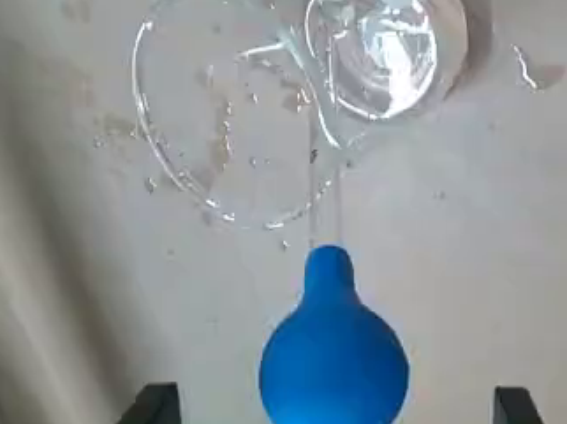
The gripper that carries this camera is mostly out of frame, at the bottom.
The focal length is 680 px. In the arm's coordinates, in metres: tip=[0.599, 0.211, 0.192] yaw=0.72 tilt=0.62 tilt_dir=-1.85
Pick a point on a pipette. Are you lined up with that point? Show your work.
Pipette: at (335, 366)
Going straight down, the gripper lands at: (340, 405)
Error right in the image ≈ 0.002 m
Error up in the image ≈ 0.016 m
Image right, in the arm's axes = (cos(yaw), sin(yaw)) = (cos(0.72), sin(0.72)) = (0.752, 0.659)
Image up, in the arm's axes = (-sin(yaw), cos(yaw)) = (-0.659, 0.752)
Move = error right × image right + error up × image up = 0.002 × (0.752, 0.659) + 0.016 × (-0.659, 0.752) = (-0.009, 0.013) m
New position = tip + move = (0.599, 0.211) + (-0.009, 0.013) = (0.590, 0.224) m
Distance to move = √((-0.009)² + 0.013²) = 0.016 m
Lined up (within 0.02 m)? 0.016 < 0.02, so yes
